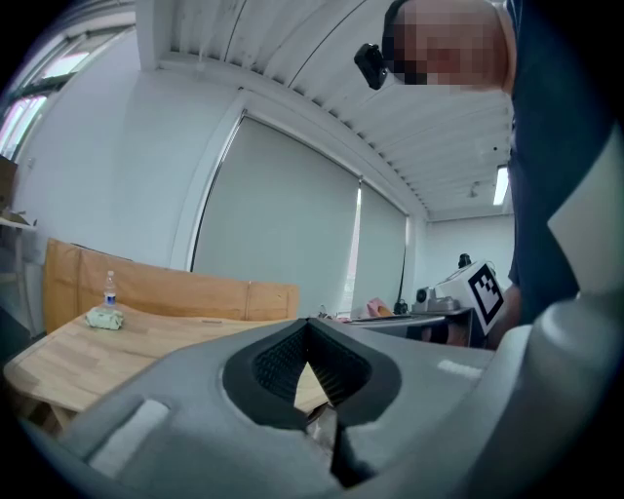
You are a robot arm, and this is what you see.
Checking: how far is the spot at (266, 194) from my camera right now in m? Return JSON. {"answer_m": 1.27}
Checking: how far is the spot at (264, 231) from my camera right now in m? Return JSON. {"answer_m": 1.26}
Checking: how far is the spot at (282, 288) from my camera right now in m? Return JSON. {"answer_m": 1.12}
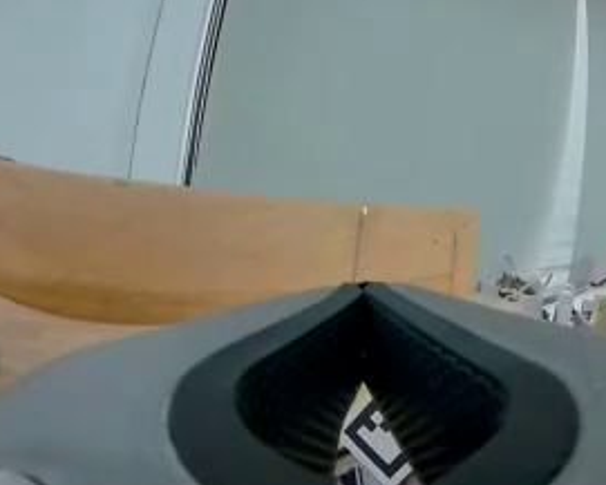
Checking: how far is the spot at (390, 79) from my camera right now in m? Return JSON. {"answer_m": 0.96}
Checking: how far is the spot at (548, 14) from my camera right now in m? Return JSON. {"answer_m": 1.03}
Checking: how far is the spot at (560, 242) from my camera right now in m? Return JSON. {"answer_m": 1.46}
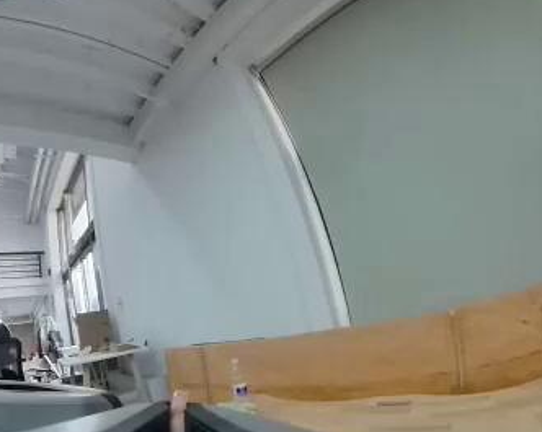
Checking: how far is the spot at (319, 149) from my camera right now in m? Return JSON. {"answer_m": 1.35}
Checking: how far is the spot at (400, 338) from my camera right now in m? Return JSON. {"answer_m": 0.84}
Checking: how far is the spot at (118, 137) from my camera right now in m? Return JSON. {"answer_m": 1.90}
